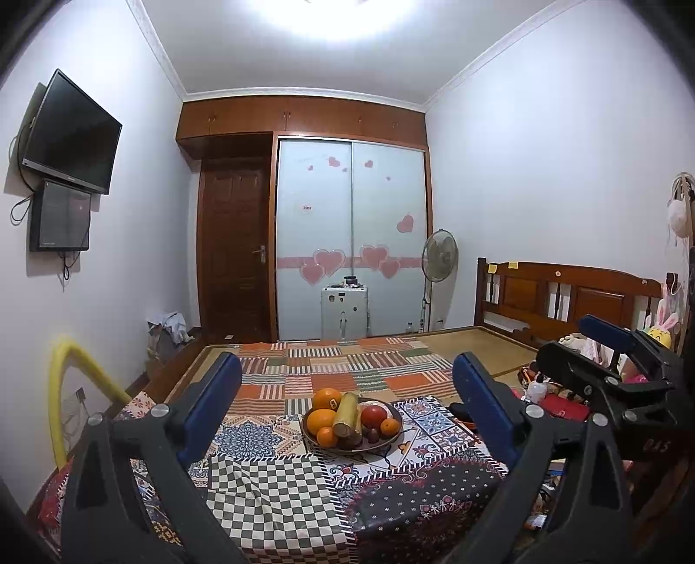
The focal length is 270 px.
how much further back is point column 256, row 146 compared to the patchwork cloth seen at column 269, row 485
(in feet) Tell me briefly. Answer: By about 7.0 feet.
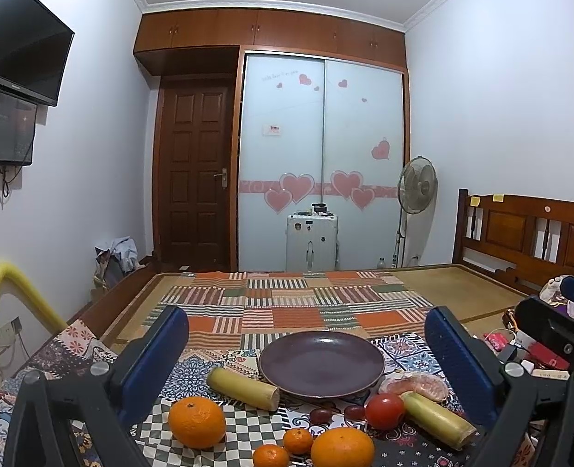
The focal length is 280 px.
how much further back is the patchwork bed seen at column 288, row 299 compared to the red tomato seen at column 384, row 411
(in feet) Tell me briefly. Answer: By about 3.1 feet.
